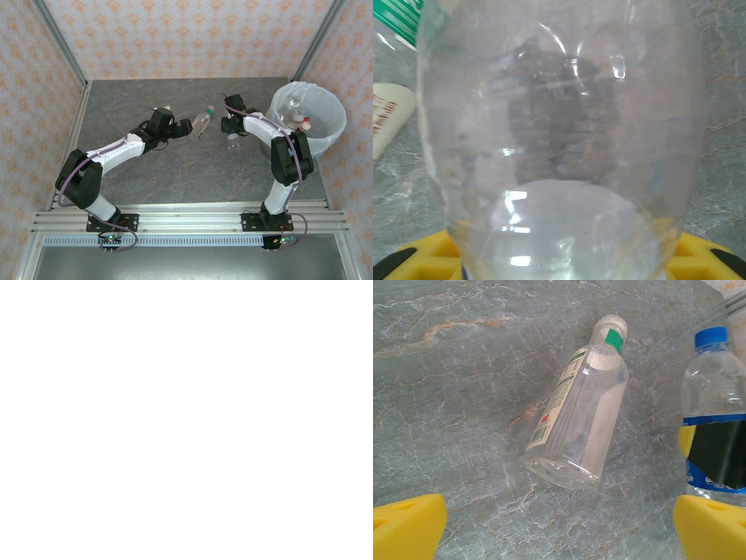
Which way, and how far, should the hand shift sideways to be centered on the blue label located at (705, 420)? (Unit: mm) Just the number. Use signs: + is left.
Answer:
-143
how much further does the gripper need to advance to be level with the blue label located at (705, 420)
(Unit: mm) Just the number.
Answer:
134
